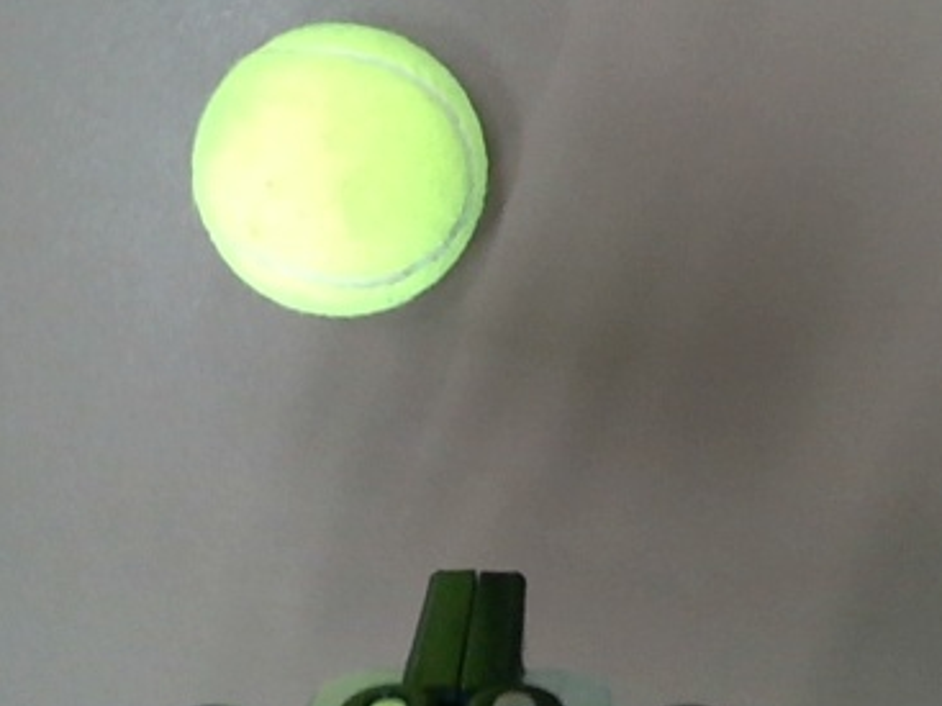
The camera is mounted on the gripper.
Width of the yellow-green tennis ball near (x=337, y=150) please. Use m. The real width of the yellow-green tennis ball near (x=337, y=150) is roughly 0.061 meters.
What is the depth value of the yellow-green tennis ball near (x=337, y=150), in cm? From the viewpoint of this photo, the yellow-green tennis ball near (x=337, y=150) is 19.8 centimeters away.
